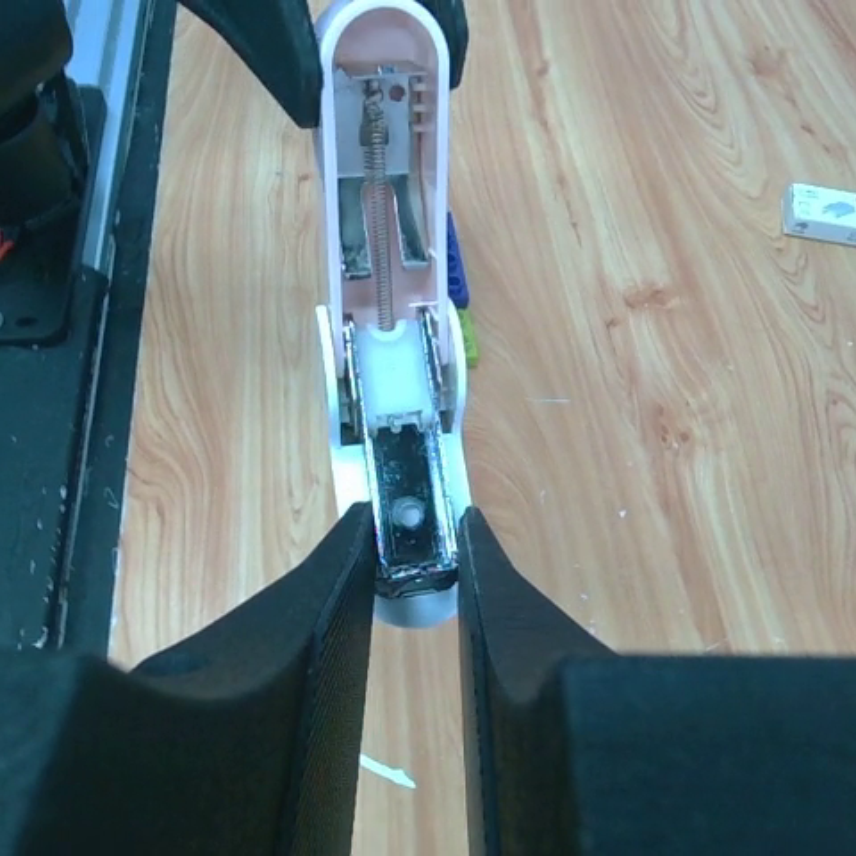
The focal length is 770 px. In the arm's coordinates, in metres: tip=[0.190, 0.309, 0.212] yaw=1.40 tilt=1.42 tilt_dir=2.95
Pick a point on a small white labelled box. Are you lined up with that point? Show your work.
Small white labelled box: at (833, 213)
Going straight down, the gripper lands at: (419, 524)
Error right in the image ≈ 0.264 m
Error up in the image ≈ 0.295 m
Image right, in the arm's axes = (cos(yaw), sin(yaw)) = (cos(1.40), sin(1.40)) = (0.170, 0.985)
Image up, in the arm's axes = (-sin(yaw), cos(yaw)) = (-0.985, 0.170)
Move = error right × image right + error up × image up = 0.264 × (0.170, 0.985) + 0.295 × (-0.985, 0.170) = (-0.246, 0.310) m
Goal = tip + move = (0.190, 0.309) + (-0.246, 0.310) = (-0.056, 0.619) m
Distance to move = √((-0.246)² + 0.310²) = 0.396 m
Lined up (within 0.02 m)? 0.396 ≥ 0.02, so no
